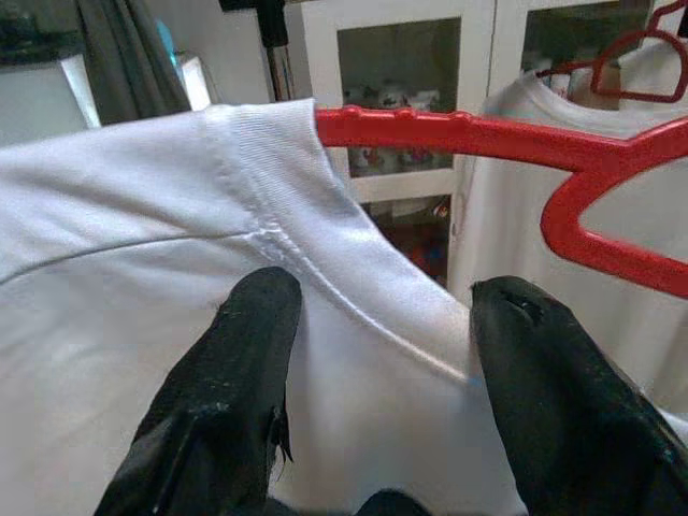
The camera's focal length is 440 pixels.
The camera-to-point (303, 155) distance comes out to 9.6 cm.
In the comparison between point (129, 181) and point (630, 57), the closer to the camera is point (129, 181).
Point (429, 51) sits 86.8 cm from the camera.
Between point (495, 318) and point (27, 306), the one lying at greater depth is point (27, 306).
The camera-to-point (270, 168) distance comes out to 9.8 cm.
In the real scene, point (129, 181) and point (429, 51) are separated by 88.8 cm, point to point.
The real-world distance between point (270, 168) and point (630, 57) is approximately 53.4 cm.
